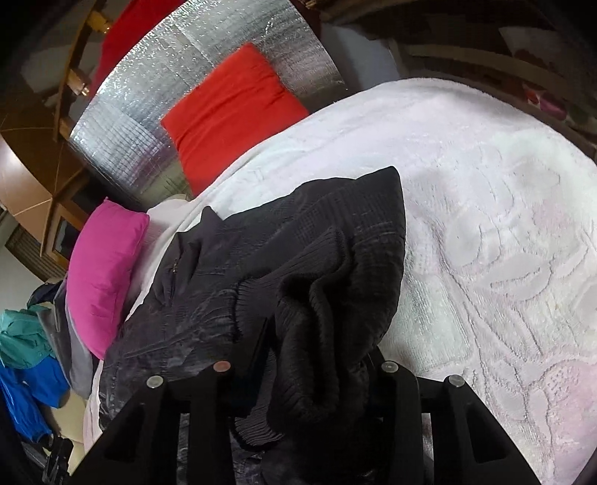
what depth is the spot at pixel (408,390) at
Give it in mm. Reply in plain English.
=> That's 65 millimetres.
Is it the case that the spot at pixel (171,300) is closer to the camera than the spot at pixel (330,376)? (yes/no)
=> no
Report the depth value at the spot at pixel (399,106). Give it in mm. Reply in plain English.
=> That's 268 millimetres.
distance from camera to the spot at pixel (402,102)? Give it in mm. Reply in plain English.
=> Close to 271 millimetres.
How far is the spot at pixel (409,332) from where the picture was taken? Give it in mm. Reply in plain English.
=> I'd say 125 millimetres.
